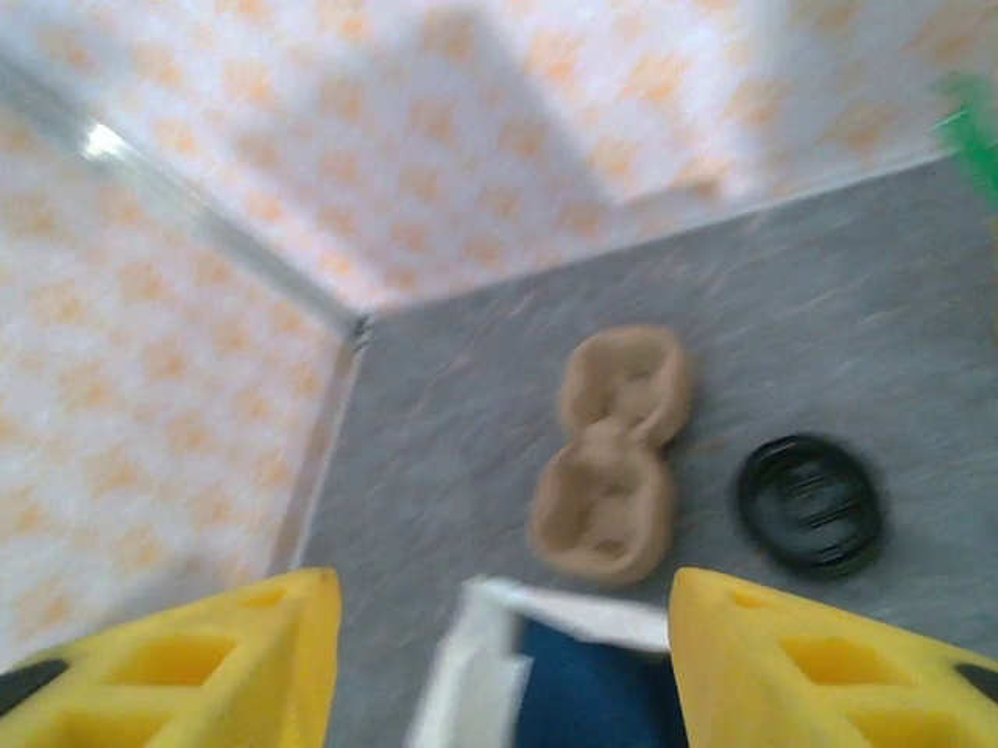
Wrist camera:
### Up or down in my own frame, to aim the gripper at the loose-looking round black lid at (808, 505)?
down

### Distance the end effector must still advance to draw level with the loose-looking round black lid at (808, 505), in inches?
10.1

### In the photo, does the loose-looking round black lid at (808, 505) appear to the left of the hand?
no

